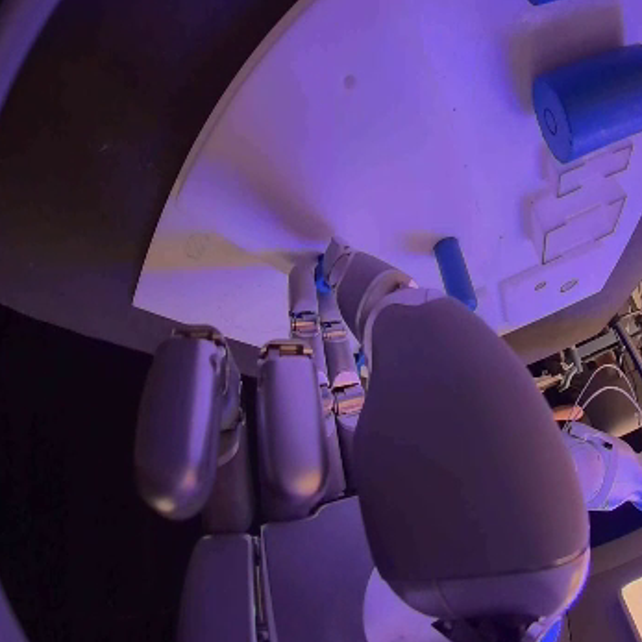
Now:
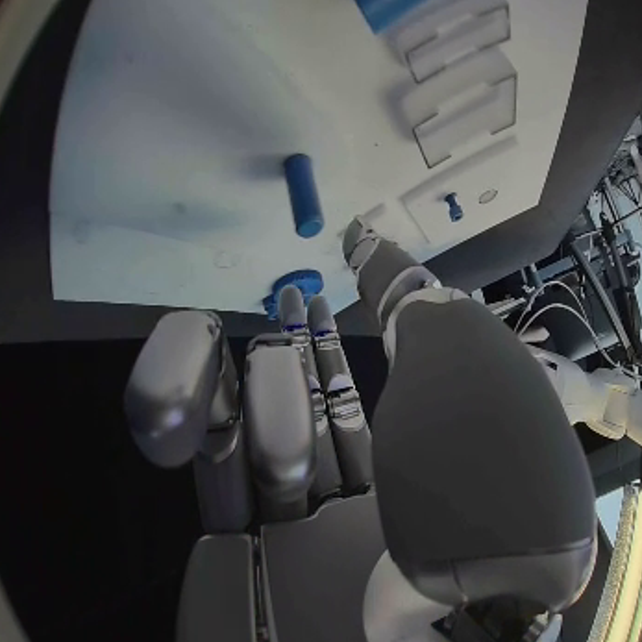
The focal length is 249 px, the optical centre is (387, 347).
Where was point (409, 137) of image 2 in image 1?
[529, 236]
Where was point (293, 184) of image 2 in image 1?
[446, 264]
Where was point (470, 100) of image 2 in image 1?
[588, 215]
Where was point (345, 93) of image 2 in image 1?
[498, 191]
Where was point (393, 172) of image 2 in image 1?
[504, 262]
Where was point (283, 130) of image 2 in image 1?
[440, 209]
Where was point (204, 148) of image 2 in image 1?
[365, 204]
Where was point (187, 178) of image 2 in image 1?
[336, 227]
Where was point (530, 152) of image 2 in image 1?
[607, 249]
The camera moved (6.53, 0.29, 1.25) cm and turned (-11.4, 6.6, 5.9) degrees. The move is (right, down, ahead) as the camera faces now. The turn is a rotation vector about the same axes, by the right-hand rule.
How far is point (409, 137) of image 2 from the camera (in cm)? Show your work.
Same point in image 1: (529, 236)
Lens distortion: too large to triangulate
Depth by eye ≈ 14.9 cm
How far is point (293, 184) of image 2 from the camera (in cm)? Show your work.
Same point in image 1: (446, 264)
Lens distortion: too large to triangulate
Depth by eye ≈ 11.9 cm
